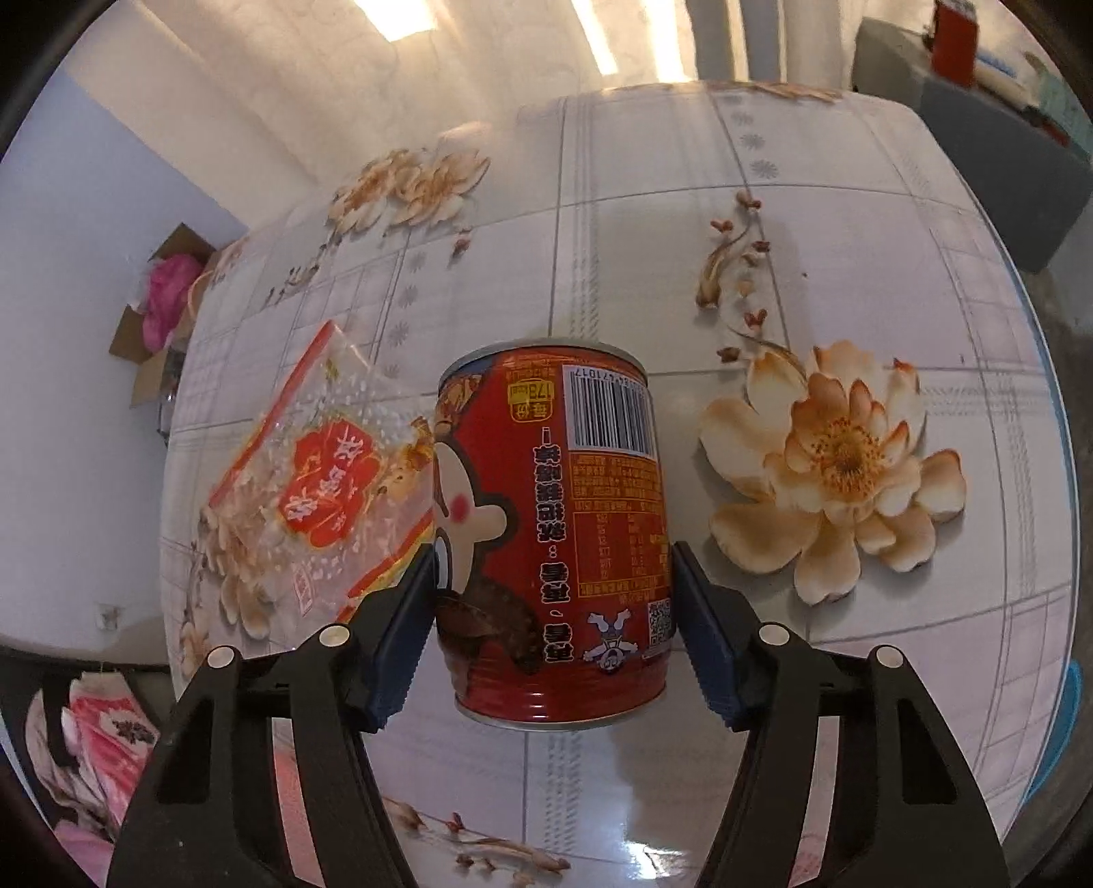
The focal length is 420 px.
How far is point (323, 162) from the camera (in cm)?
71.1
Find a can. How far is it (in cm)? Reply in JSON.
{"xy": [555, 624], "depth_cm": 8.6}
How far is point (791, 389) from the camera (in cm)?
13.7
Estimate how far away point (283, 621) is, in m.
0.176
